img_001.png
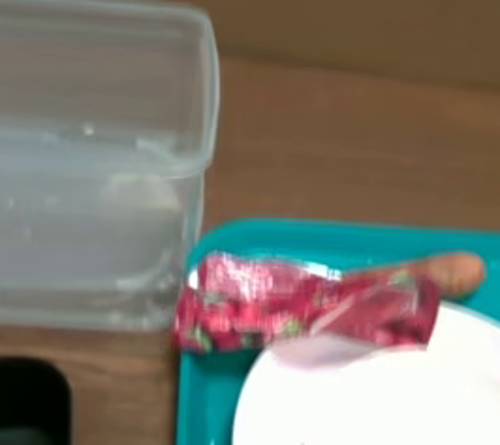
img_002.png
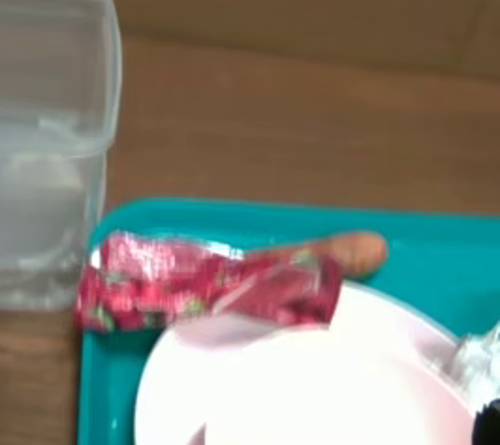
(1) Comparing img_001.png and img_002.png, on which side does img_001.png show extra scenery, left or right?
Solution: left
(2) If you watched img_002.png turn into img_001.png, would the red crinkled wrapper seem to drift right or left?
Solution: right
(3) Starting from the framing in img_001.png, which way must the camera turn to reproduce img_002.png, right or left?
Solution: right
